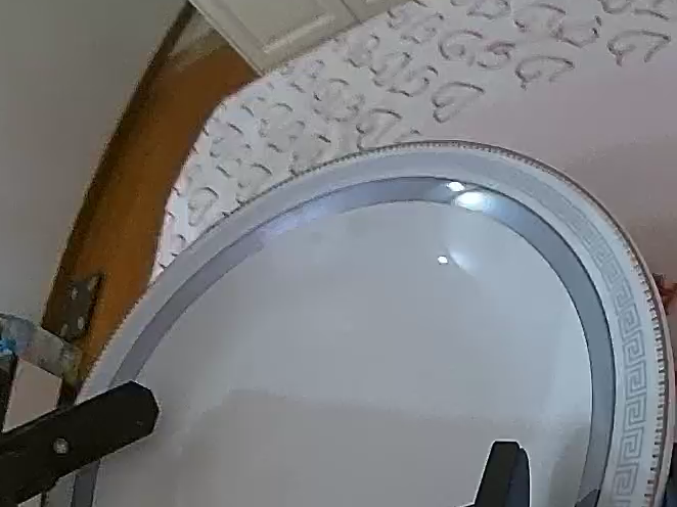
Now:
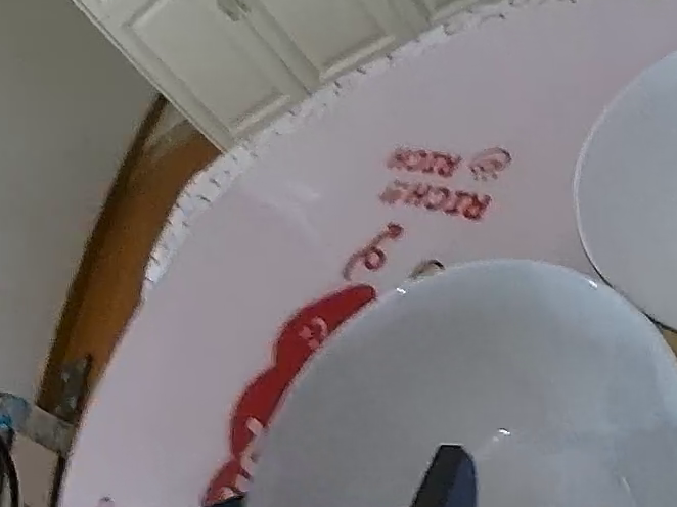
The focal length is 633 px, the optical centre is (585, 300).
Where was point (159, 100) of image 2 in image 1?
[189, 8]
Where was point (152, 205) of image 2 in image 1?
[177, 118]
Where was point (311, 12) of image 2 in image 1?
out of view
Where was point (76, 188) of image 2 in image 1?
[97, 95]
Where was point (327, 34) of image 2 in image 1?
out of view
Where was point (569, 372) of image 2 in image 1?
out of view
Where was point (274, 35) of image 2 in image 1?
out of view
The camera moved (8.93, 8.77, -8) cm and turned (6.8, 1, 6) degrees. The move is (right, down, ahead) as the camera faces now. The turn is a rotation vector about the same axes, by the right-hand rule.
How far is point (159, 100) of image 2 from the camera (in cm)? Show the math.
Match in image 1: (189, 8)
Lens distortion: too large to triangulate
Depth by eye ≈ 280.1 cm
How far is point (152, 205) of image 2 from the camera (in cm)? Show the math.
Match in image 1: (177, 118)
Lens distortion: too large to triangulate
Depth by eye ≈ 215.0 cm
